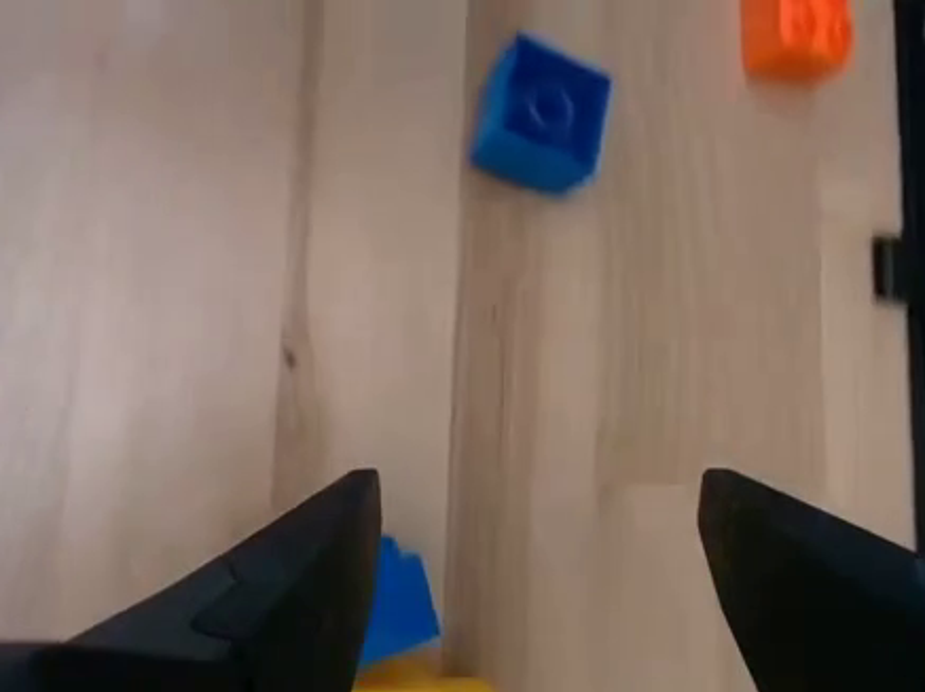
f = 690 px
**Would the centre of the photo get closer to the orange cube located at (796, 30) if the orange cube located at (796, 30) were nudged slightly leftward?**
Yes

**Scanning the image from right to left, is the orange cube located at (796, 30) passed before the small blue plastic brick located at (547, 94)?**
Yes

